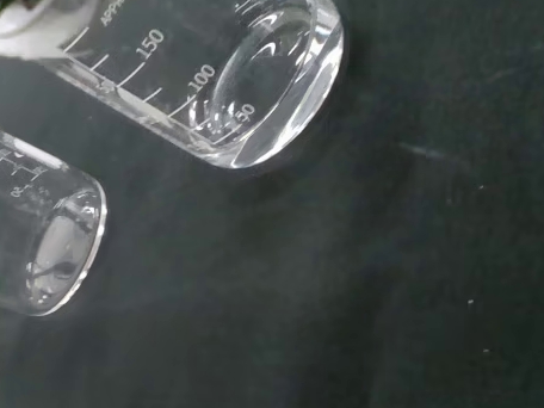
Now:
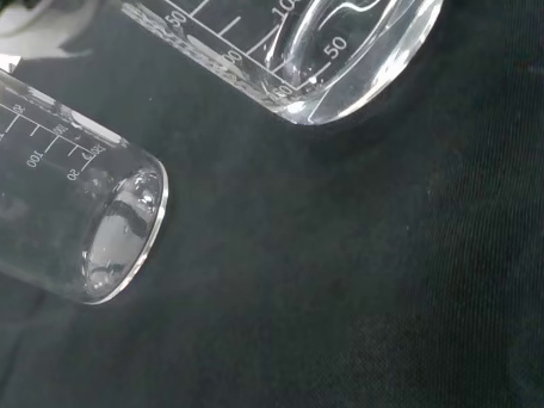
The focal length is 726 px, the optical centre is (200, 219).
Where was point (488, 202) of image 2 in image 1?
[363, 259]
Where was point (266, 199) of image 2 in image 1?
[191, 232]
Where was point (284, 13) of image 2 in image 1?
[199, 86]
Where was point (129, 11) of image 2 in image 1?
[64, 76]
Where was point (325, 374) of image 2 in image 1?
[234, 397]
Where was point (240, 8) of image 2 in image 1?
[161, 81]
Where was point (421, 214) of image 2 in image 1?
[314, 262]
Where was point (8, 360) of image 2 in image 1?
out of view
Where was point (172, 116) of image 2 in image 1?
[110, 136]
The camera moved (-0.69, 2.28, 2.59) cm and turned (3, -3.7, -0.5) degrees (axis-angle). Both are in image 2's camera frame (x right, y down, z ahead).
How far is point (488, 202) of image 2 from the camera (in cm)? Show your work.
In image 1: (363, 259)
Lens distortion: small
Corrected for the turn = (363, 259) rotated by (-3, 3.7, 0.5) degrees = (413, 300)
Disparity in y = 300 - 202 = 98 px
Pixels from centre = 300 - 219 = 81 px
Depth = (focal length · move down - pixels from centre · move ahead) / disparity = (726 · 2.28 - 81 · 2.59) / 98 = (1655.28 - 209.79) / 98 = 1445.49 / 98 = 14.7 cm
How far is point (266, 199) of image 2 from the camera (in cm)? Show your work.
In image 1: (191, 232)
Lens distortion: small
Corrected for the turn = (191, 232) rotated by (-3, 3.7, 0.5) degrees = (238, 270)
Disparity in y = 270 - 199 = 71 px
Pixels from centre = 270 - 219 = 51 px
Depth = (focal length · move down - pixels from centre · move ahead) / disparity = (726 · 2.28 - 51 · 2.59) / 71 = (1655.28 - 132.09) / 71 = 1523.19 / 71 = 21.5 cm
